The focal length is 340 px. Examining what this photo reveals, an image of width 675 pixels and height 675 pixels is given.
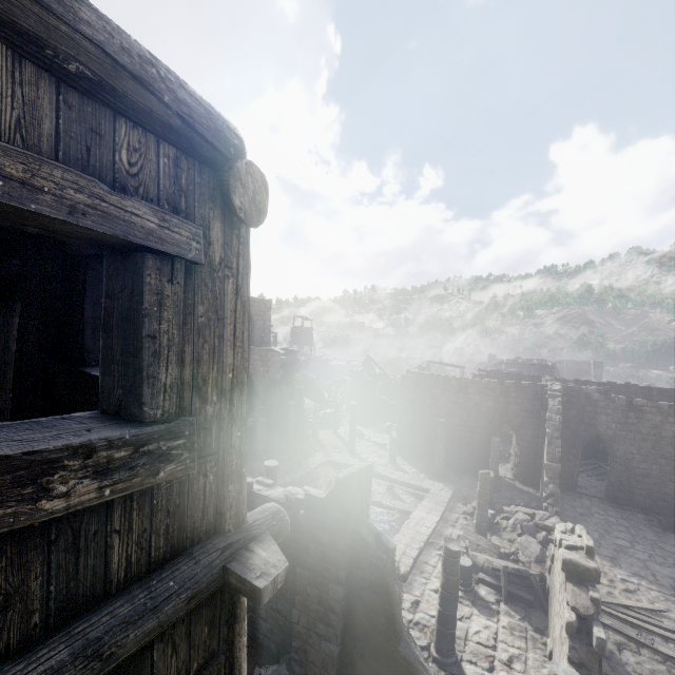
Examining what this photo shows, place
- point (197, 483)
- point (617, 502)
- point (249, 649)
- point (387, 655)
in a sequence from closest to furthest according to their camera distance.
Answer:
point (197, 483), point (387, 655), point (249, 649), point (617, 502)

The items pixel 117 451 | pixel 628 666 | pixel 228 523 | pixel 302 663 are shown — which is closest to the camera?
pixel 117 451

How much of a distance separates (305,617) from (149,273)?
389 inches

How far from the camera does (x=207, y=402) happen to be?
2172 millimetres

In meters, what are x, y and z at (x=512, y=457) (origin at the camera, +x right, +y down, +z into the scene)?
(12.87, 8.82, 24.88)

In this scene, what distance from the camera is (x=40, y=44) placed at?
4.50 ft

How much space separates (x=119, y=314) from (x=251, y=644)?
1170 centimetres

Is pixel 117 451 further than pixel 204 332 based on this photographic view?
No

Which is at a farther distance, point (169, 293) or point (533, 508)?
point (533, 508)

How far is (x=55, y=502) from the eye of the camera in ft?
4.62

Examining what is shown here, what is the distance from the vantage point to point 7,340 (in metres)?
4.59

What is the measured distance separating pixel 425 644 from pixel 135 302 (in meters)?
13.3

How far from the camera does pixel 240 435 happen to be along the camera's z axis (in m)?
2.41

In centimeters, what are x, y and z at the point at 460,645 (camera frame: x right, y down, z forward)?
(376, 944, 1033)

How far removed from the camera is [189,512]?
2117mm

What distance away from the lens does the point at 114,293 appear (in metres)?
1.88

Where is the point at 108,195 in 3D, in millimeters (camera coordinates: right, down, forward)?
(-1033, -639, 1521)

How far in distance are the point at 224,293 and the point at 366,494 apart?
26.1ft

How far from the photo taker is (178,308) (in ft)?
6.30

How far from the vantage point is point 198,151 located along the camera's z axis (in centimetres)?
206

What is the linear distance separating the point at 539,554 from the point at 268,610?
12177 mm

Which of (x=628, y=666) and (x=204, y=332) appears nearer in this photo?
(x=204, y=332)

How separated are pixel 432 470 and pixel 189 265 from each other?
85.3ft
